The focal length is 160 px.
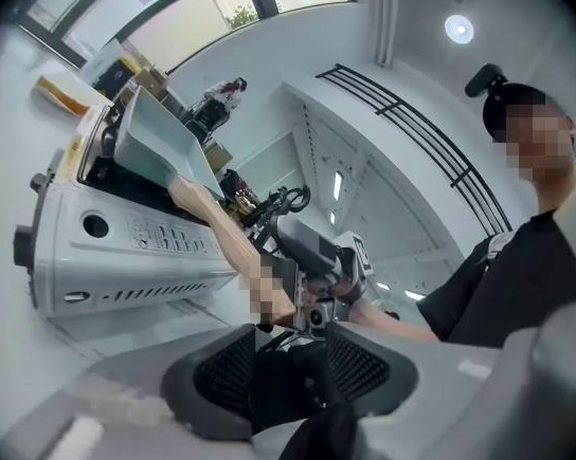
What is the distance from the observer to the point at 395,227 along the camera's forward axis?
285.3 cm

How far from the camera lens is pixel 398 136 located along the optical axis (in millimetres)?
1812

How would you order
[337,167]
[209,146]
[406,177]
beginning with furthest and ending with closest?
[337,167] > [209,146] > [406,177]

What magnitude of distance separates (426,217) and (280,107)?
3301 mm

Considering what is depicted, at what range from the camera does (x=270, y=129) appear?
10.797 feet

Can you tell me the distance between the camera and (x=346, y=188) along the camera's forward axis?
3.934 meters

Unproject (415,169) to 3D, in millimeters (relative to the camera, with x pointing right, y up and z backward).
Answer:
(1622, 795, -1678)

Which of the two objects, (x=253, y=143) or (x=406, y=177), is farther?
(x=253, y=143)

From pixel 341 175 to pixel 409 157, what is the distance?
143.2 centimetres

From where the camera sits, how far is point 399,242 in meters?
2.976

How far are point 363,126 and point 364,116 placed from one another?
0.670ft

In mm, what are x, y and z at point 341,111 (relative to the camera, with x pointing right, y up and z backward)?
(796, 1790, -2053)

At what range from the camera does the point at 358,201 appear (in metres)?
3.798

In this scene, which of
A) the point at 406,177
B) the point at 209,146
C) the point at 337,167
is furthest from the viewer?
the point at 337,167

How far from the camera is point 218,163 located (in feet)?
10.215

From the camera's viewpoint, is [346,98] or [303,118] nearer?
[346,98]

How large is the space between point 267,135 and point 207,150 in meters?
1.529

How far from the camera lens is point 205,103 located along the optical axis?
1734 millimetres

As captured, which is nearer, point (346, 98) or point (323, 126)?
point (346, 98)

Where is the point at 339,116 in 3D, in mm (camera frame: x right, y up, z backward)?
(752, 1681, -2051)

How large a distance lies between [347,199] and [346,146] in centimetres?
182.5

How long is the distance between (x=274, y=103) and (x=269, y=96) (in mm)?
197

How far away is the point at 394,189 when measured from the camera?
2.232m
